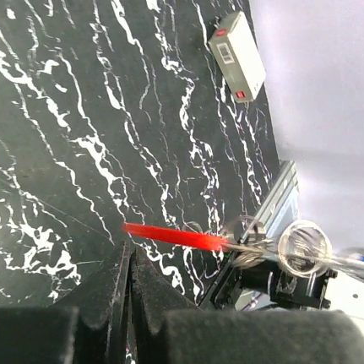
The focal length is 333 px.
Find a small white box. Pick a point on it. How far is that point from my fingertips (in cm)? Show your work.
Where the fingertips would meet: pixel (129, 247), depth ≈ 14.9 cm
Small white box: pixel (238, 55), depth ≈ 45.7 cm
Forward = object depth - fingertip depth = 45.7 - 14.9 = 30.8 cm
Right of the fingertips ≈ 14.8 cm
Down from the fingertips ≈ -22.7 cm
Distance = √(forward² + right² + down²) = √(30.8² + 14.8² + (-22.7)²) = 41.0 cm
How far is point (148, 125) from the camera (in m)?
0.39
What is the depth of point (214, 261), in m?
0.54
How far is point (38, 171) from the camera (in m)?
0.29
